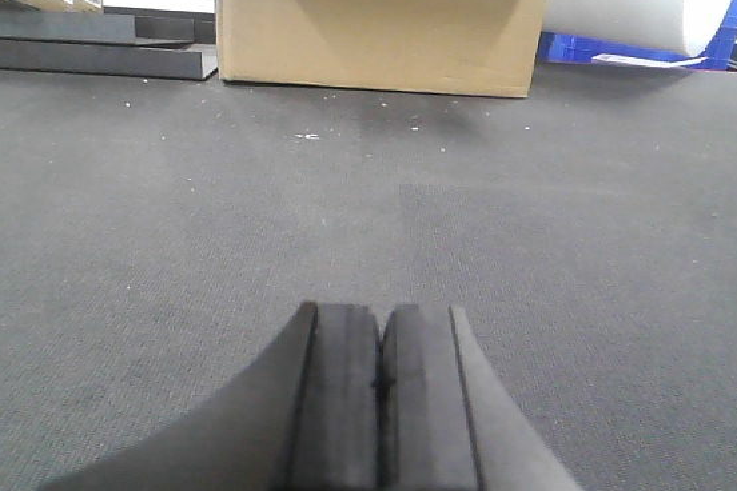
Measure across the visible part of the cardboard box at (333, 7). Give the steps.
True span ≈ 44.9 cm
Edge pixels: (218, 7), (544, 7)
Span in the image = 544 - 218 = 326 px
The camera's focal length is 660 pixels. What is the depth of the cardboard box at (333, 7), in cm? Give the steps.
Distance from the camera = focal length × true span / span in the image = 660 × 44.9 / 326 = 90.9 cm
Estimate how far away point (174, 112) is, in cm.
77.1
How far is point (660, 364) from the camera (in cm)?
36.9
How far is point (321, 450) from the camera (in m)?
0.080
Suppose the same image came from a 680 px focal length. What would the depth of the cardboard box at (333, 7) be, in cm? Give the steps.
Distance from the camera = focal length × true span / span in the image = 680 × 44.9 / 326 = 93.7 cm
